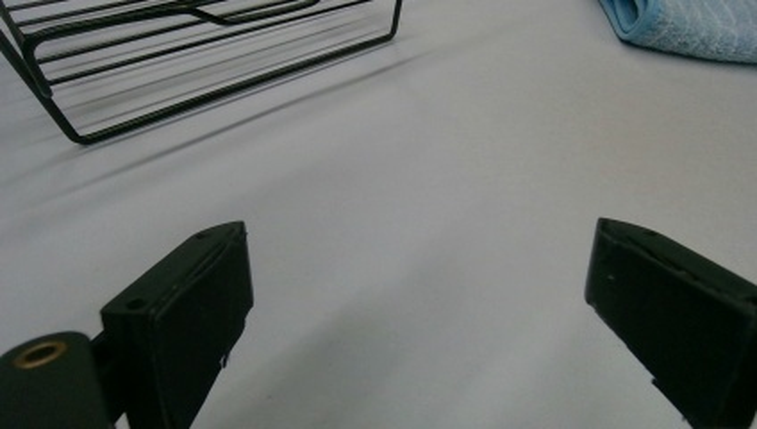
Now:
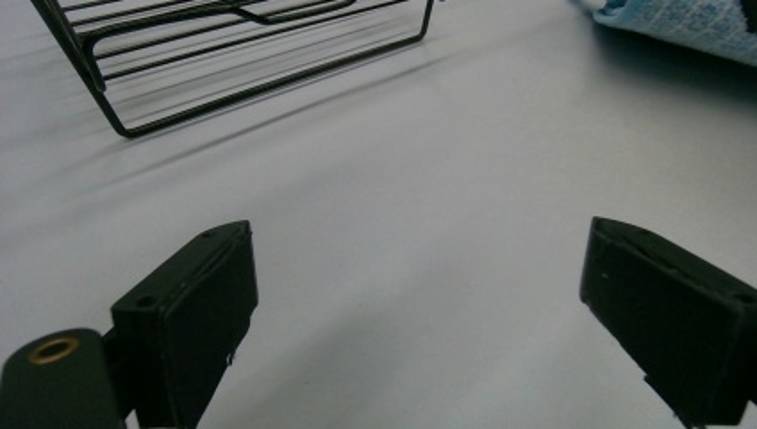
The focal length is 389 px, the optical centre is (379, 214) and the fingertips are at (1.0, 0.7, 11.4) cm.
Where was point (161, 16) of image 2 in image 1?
[116, 17]
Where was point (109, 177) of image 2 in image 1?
[62, 187]
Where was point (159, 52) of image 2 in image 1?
[115, 54]
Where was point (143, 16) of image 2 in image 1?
[96, 17]
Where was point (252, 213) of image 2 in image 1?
[232, 215]
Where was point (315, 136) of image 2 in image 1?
[283, 139]
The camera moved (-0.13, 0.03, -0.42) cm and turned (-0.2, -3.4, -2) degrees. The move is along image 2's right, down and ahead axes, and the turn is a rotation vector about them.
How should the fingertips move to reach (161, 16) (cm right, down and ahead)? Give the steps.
Match in image 1: (116, 17)
Lens distortion: small
Without the rotation = (116, 17) rotated by (0.2, 3.4, 2) degrees = (155, 14)
Disparity in x = 155 - 161 = -6 px, too small to triangulate
Depth ≈ 25.0 cm
Right of the camera ≈ -14.2 cm
Down from the camera ≈ -12.9 cm
Offset = (right, down, depth) - fingertips = (-14.2, -12.9, 25.0) - (1.0, 0.7, 11.4) = (-15.2, -13.6, 13.6) cm
Between the fingers? no
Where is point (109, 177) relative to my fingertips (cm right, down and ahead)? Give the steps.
Match in image 1: (62, 187)
Lens distortion: small
Without the rotation = (62, 187) rotated by (0.2, 3.4, 2) degrees = (100, 177)
Disparity in x = 100 - 109 = -9 px, too small to triangulate
Depth ≈ 17.8 cm
Right of the camera = (x - centre x) × depth / focal length = (109 - 379) × 17.8 / 389 = -12.4 cm
Down from the camera = (y - centre y) × depth / focal length = (177 - 214) × 17.8 / 389 = -1.7 cm
Offset = (right, down, depth) - fingertips = (-12.4, -1.7, 17.8) - (1.0, 0.7, 11.4) = (-13.4, -2.4, 6.4) cm
Between the fingers? no
